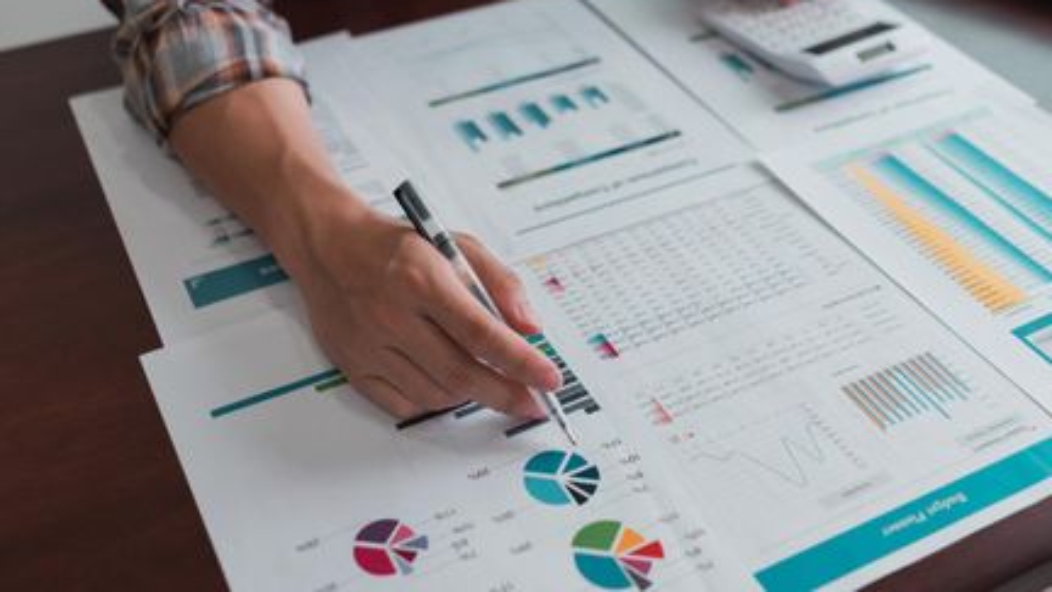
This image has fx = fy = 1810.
* **sensor-to-paper document at <763, 84> distance:** 100.7 centimetres
* **nearest pick (the black pen at <466, 278>, the calculator at <812, 35>):** the black pen
* **distance camera to the point at <181, 330>:** 83.3 centimetres
* **line length the paper document at <763, 84> to the point at <91, 425>:** 41.0 centimetres
* **the point at <74, 310> depth:** 84.5 centimetres
* **viewer distance to the point at <79, 174>:** 92.7 centimetres
* **lens-to-point at <91, 425> distance:** 79.1 centimetres
* **point-to-point distance the calculator at <812, 35>–the black pen at <466, 278>:** 30.9 centimetres
